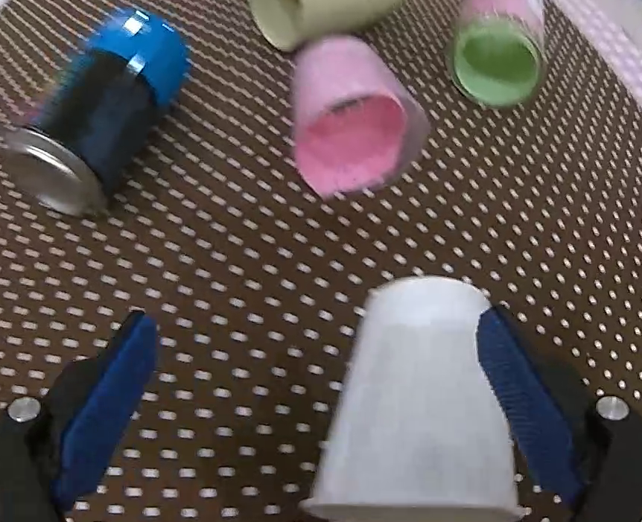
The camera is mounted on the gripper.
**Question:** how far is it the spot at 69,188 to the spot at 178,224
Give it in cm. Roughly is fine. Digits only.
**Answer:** 6

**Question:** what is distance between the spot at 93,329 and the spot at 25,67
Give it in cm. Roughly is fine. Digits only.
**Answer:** 24

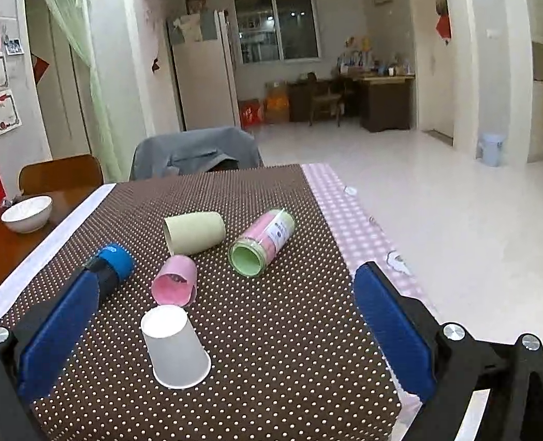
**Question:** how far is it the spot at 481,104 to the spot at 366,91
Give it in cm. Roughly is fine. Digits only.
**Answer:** 166

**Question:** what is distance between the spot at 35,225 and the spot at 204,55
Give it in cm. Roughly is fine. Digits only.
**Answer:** 358

